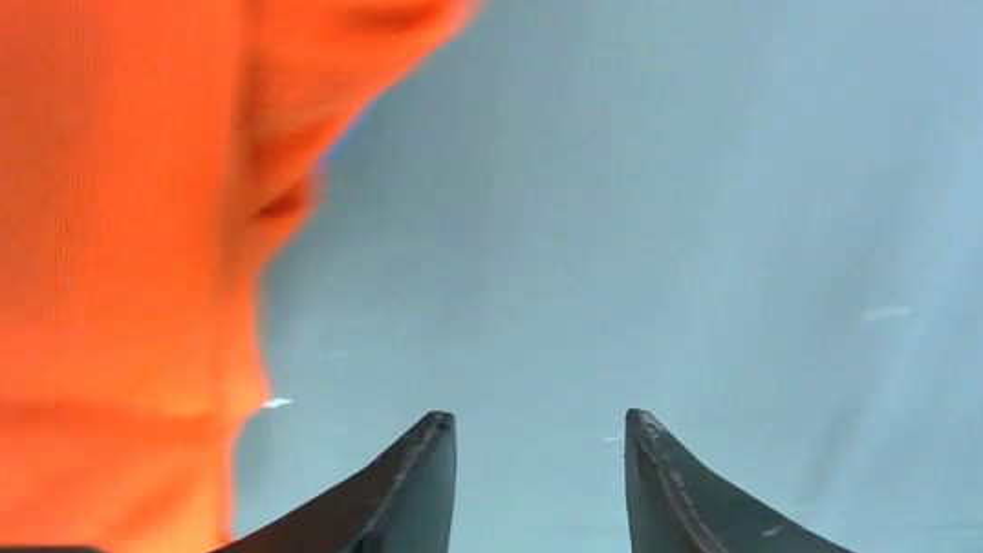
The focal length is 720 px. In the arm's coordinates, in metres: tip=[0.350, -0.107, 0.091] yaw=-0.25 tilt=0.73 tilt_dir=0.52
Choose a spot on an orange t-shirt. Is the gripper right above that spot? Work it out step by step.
Orange t-shirt: at (154, 59)
Spot straight below the gripper: (406, 326)
Offset right in the image: about -0.055 m
Offset up in the image: about 0.074 m
Image right, in the arm's axes = (cos(yaw), sin(yaw)) = (cos(-0.25), sin(-0.25)) = (0.969, -0.247)
Image up, in the arm's axes = (-sin(yaw), cos(yaw)) = (0.247, 0.969)
Move = offset right * image right + offset up * image up = -0.055 * (0.969, -0.247) + 0.074 * (0.247, 0.969) = (-0.035, 0.085) m
Goal = tip + move = (0.350, -0.107) + (-0.035, 0.085) = (0.315, -0.022) m
Distance to move = sqrt((-0.035)^2 + 0.085^2) = 0.092 m
Lined up (within 0.02 m)? 0.092 >= 0.02, so no
